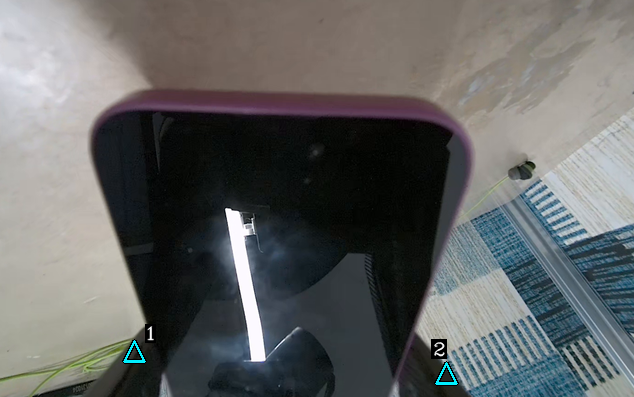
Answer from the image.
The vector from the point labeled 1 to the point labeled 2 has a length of 0.080 metres.
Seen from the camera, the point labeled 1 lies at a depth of 0.082 metres.
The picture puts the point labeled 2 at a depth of 0.082 metres.
